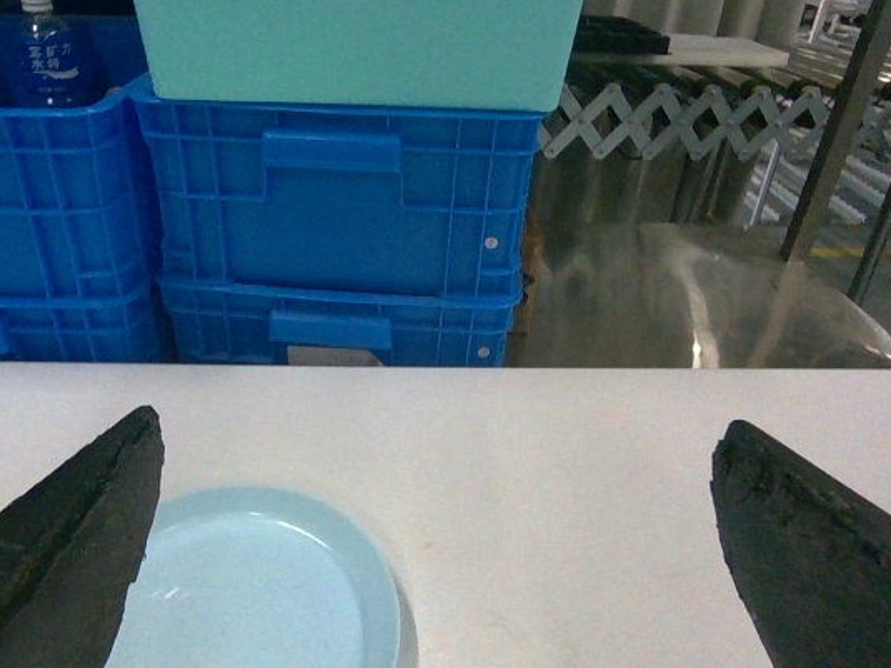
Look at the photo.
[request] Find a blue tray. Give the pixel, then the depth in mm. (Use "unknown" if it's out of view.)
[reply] x=257, y=587, 366 millimeters
